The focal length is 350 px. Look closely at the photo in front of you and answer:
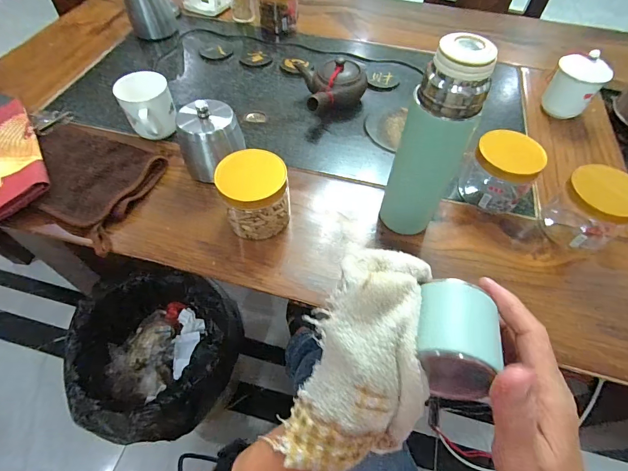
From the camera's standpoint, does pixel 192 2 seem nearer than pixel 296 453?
No

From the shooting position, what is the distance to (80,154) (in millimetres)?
503

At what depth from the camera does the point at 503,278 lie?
0.422m

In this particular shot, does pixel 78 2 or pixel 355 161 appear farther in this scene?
pixel 78 2

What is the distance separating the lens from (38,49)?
2.293 ft

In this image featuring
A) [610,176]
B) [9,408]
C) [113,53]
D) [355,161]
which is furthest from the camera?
[9,408]

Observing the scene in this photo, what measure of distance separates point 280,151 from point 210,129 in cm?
11.7

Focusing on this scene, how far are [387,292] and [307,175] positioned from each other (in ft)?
1.068

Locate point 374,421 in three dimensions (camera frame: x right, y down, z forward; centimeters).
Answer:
(3.8, 11.6, 21.9)

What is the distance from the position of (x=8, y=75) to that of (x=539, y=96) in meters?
0.964

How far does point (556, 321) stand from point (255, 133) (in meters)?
0.484

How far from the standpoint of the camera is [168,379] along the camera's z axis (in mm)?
779

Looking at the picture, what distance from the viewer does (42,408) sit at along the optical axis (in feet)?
3.170

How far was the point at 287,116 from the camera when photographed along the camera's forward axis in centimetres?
60.2

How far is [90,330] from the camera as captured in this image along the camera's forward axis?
723 millimetres

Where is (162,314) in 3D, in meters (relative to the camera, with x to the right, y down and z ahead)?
(-0.387, 0.202, 0.900)

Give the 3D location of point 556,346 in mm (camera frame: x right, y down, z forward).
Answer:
(259, 118, 368)

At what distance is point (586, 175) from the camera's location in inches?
15.88

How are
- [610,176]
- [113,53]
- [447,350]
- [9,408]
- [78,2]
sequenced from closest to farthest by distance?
[447,350]
[610,176]
[113,53]
[78,2]
[9,408]

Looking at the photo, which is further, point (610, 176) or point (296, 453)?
point (610, 176)

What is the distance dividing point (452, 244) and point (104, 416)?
0.675 m

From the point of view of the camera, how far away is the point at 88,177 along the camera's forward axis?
478 millimetres

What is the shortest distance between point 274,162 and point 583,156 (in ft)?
1.616
